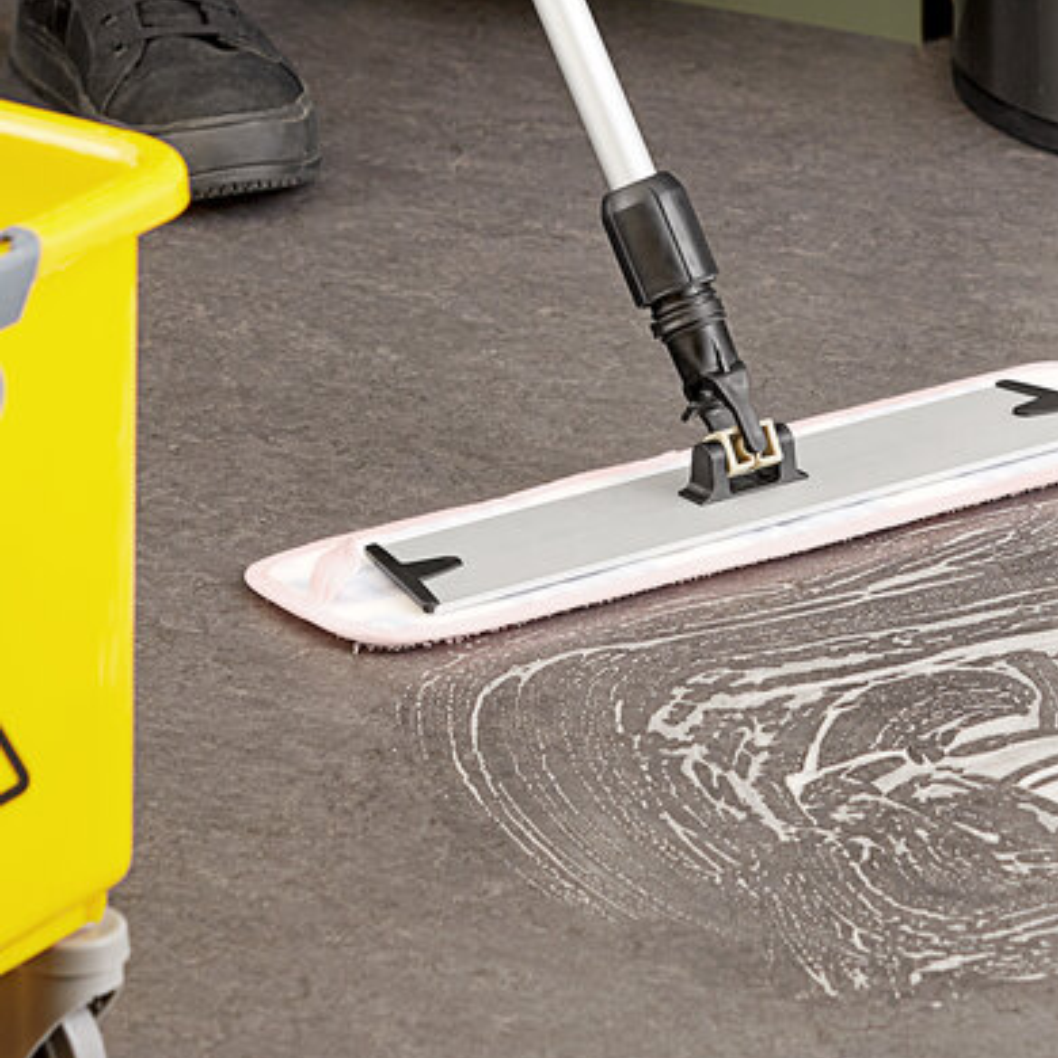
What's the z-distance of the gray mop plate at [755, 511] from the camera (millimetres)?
around 2324 millimetres
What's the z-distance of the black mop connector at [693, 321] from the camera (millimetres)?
around 2314 millimetres
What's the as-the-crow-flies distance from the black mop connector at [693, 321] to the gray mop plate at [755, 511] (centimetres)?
around 9.1 centimetres
